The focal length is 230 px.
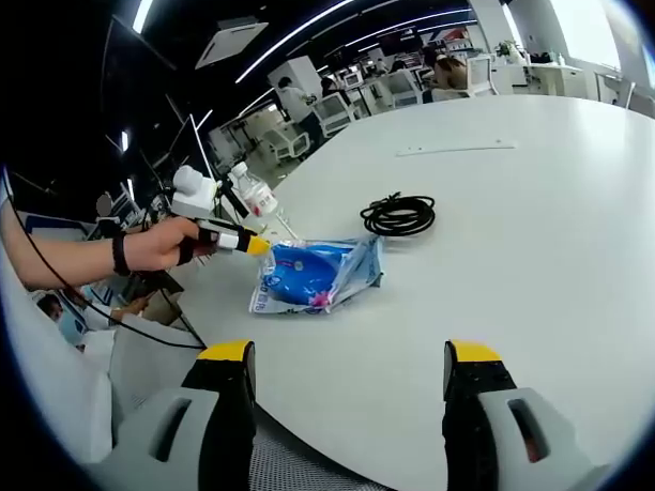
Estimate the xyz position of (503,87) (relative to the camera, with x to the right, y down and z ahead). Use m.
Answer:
(2.022, -1.877, 1.530)

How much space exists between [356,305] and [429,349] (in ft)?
0.339

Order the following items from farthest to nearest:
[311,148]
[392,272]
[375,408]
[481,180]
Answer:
1. [311,148]
2. [481,180]
3. [392,272]
4. [375,408]

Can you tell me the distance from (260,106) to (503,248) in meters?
5.396

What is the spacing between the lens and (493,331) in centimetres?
15.5

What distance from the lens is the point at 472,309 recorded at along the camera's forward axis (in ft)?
0.596

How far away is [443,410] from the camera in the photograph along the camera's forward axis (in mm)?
131

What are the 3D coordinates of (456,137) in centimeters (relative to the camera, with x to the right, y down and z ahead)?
(31.8, -27.2, 45.2)

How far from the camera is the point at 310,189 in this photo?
0.601 meters

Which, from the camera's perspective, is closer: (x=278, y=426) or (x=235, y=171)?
(x=278, y=426)

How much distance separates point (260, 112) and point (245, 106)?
0.408m

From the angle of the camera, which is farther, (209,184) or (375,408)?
(209,184)

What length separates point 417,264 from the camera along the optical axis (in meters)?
0.258

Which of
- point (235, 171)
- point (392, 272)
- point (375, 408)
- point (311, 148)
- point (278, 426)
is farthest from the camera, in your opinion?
point (311, 148)

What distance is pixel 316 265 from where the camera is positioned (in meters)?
0.303

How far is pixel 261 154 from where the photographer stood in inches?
177.76

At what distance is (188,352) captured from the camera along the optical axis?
0.316 metres

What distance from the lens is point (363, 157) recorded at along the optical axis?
1.987ft

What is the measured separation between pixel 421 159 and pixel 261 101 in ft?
16.766

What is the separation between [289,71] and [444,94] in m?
3.264

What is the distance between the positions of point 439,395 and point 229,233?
0.335 meters

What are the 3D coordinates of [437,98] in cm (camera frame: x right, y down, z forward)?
(119.6, -164.8, 192.1)

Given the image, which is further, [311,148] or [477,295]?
[311,148]
